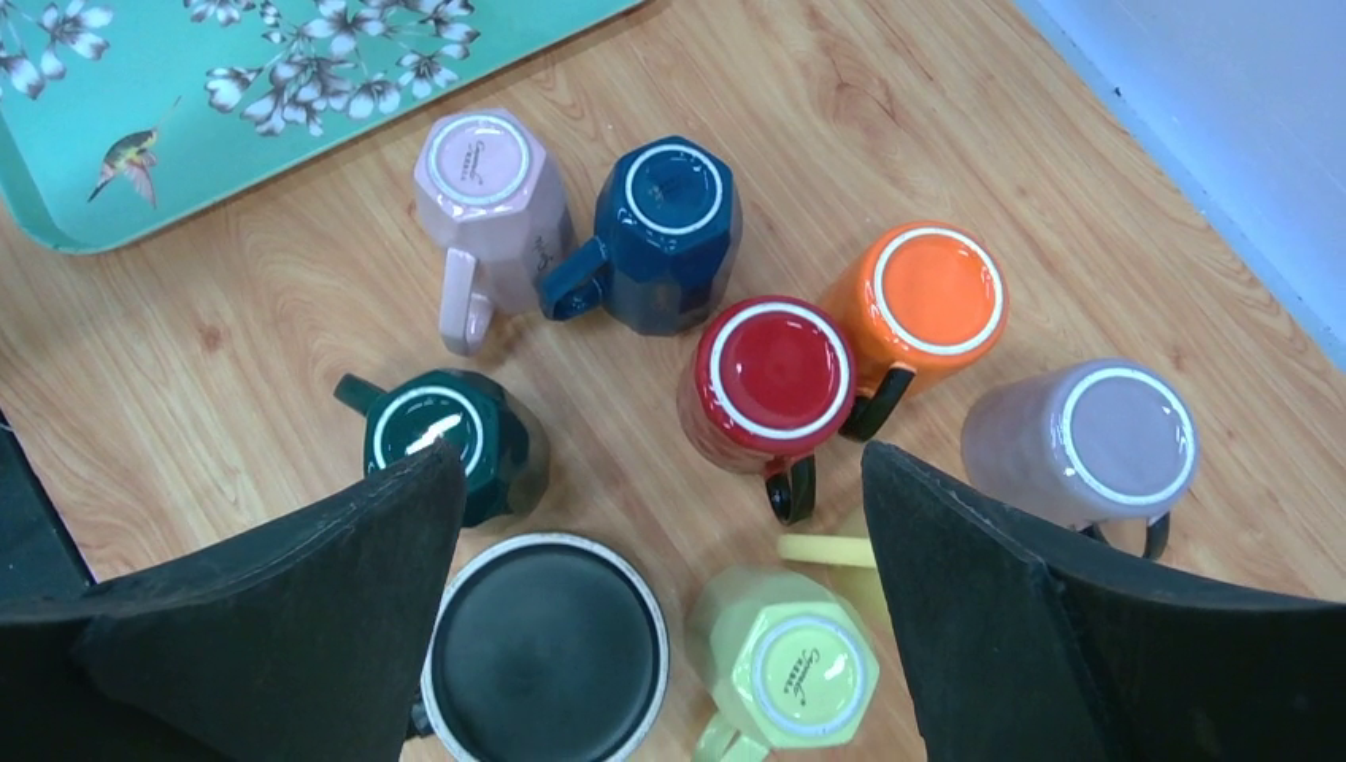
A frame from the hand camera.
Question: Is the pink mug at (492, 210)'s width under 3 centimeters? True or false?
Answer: False.

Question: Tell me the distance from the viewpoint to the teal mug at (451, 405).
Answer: 29.5 centimeters.

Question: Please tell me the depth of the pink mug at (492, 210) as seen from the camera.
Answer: 31.9 centimeters.

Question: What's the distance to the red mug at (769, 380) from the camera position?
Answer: 33.6 centimeters.

